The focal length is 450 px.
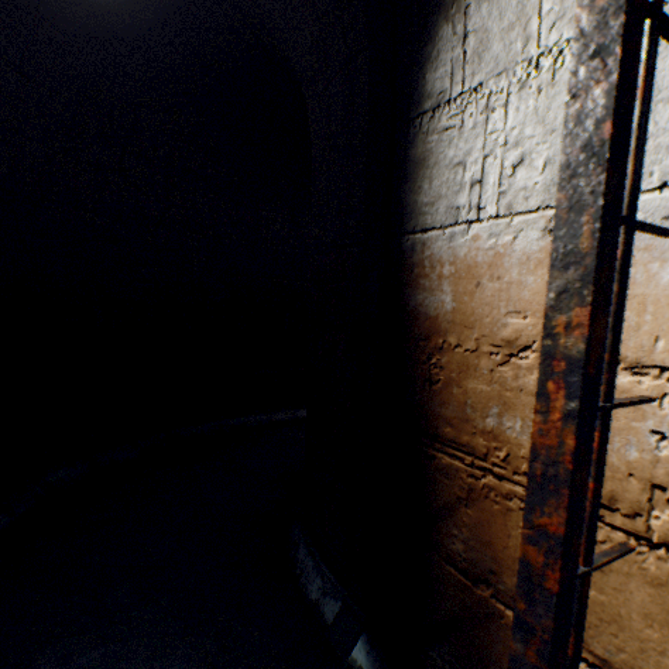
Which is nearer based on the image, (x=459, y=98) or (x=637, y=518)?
(x=637, y=518)

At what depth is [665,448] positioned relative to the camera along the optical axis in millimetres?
791

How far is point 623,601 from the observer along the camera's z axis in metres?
0.84

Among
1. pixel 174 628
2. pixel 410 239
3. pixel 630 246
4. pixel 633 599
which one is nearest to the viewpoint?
pixel 630 246

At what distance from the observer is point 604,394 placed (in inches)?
28.9

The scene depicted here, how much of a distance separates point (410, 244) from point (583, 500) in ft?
3.20

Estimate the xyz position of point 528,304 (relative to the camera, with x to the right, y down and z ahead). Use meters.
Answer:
(0.47, -0.07, 1.07)

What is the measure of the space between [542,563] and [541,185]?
81cm

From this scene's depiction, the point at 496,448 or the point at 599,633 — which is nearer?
the point at 599,633

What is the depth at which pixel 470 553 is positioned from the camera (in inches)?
47.5

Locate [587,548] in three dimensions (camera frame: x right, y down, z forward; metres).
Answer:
(0.46, 0.38, 0.75)

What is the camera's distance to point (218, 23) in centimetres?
305

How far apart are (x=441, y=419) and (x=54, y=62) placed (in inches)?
125

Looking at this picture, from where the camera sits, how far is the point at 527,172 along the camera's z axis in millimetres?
1081

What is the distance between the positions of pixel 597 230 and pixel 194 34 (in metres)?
3.41

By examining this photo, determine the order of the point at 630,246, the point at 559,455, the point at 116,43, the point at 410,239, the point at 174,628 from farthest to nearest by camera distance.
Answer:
1. the point at 116,43
2. the point at 174,628
3. the point at 410,239
4. the point at 630,246
5. the point at 559,455

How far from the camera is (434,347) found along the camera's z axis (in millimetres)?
1355

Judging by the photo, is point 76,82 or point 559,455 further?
point 76,82

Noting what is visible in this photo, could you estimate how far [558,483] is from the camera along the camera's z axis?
656mm

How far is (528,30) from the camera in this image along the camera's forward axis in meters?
1.09

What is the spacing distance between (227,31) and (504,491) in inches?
129

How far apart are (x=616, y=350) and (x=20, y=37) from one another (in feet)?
10.9

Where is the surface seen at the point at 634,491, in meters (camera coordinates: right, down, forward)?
(0.60, 0.31, 0.83)
